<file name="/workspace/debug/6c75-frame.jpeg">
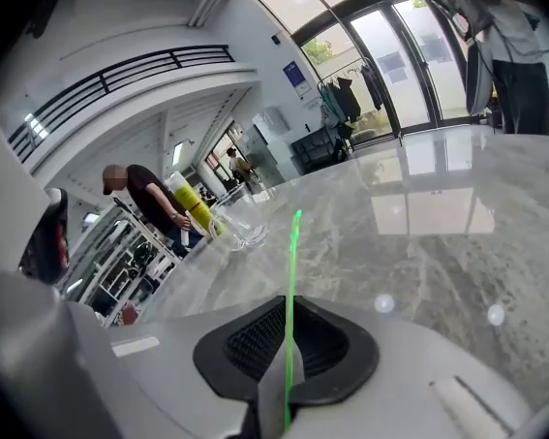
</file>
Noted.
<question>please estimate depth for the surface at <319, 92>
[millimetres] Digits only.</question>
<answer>2086</answer>
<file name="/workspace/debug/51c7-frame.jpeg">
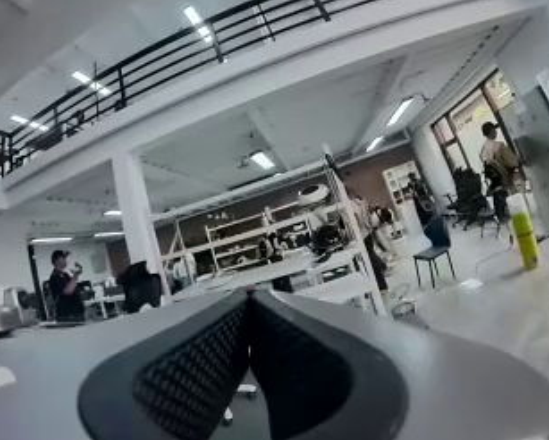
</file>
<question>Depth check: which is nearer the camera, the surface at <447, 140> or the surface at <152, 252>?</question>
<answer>surface at <152, 252></answer>
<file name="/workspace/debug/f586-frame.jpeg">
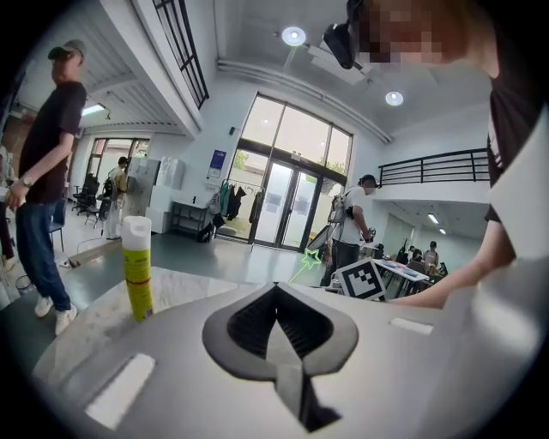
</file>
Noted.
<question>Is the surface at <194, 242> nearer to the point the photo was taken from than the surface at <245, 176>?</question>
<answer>Yes</answer>
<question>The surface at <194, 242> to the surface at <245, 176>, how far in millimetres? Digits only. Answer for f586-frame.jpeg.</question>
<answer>1974</answer>
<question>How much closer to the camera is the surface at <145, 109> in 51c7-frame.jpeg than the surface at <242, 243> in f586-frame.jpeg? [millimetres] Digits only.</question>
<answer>903</answer>
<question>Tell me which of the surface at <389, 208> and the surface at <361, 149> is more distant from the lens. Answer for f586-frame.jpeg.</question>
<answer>surface at <389, 208></answer>
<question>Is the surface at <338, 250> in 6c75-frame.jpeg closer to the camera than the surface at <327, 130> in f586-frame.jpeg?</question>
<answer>Yes</answer>
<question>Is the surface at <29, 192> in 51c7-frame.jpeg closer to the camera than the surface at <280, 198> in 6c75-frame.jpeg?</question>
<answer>No</answer>
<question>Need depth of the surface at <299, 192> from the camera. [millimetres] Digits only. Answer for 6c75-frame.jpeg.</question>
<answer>352</answer>
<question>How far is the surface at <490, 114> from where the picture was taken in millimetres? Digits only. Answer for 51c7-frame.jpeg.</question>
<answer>4015</answer>
